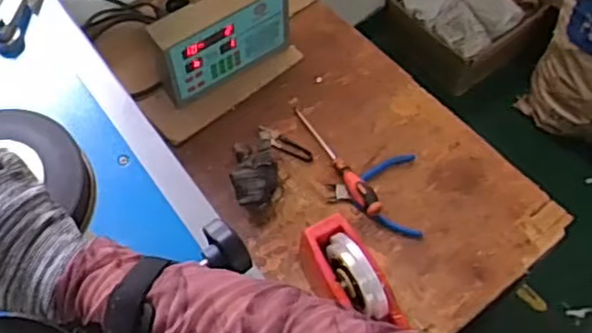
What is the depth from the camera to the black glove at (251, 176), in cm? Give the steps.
Edge pixels: (259, 135), (259, 207)
True size across the line of sight: about 10.8 cm
Size in the image = 207 - 135 = 72 px
Focal length: about 660 px
Distance from the camera = focal length * true size / size in the image = 660 * 10.8 / 72 = 99.0 cm
